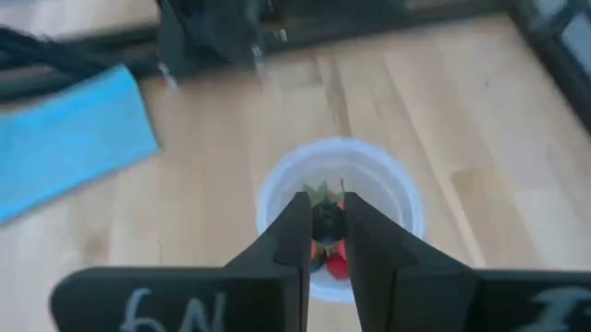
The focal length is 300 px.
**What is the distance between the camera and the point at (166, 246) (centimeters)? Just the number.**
28.2

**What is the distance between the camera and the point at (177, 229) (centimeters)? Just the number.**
28.9

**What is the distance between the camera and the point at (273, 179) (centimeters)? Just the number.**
21.5

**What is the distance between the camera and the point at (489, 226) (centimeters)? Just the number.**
26.6

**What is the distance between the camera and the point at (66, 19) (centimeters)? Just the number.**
42.7

